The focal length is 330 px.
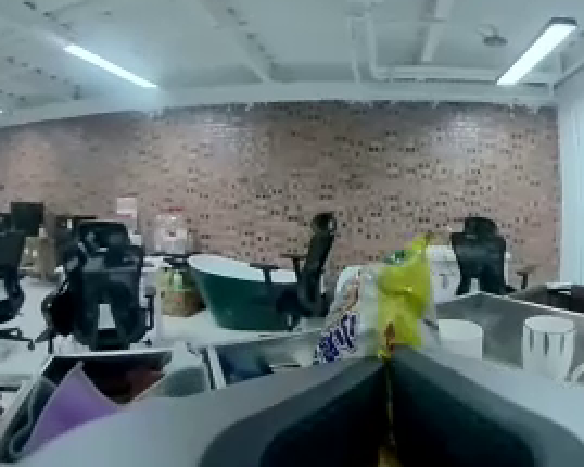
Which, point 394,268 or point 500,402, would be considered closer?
point 500,402

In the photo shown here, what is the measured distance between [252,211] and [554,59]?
3.750 meters

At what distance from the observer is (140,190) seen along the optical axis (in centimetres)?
405.5

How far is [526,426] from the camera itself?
2.49 inches

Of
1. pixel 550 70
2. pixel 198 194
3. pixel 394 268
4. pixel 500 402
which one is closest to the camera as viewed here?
pixel 500 402

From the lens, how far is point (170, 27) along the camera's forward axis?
9.056ft

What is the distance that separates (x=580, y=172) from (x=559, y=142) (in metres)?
0.582

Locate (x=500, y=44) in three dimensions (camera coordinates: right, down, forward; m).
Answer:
(1.515, -1.433, 1.880)

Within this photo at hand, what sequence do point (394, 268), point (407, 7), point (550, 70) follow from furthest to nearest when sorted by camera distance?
point (550, 70)
point (407, 7)
point (394, 268)

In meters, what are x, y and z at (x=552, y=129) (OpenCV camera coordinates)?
(2.942, -1.170, 2.855)

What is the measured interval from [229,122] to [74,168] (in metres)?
2.256

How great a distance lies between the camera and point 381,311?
116mm

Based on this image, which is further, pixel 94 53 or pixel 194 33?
pixel 194 33

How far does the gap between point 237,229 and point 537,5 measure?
3.685m

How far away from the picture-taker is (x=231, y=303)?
3.159 metres

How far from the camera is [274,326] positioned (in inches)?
120.93

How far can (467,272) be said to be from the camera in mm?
2355

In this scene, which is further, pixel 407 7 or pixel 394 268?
pixel 407 7

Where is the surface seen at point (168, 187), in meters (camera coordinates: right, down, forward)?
(-1.490, -0.518, 3.966)

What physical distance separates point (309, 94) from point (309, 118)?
0.279m

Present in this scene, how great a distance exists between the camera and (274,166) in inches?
144.35

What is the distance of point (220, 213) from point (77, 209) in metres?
2.099

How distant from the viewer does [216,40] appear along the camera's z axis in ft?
9.772
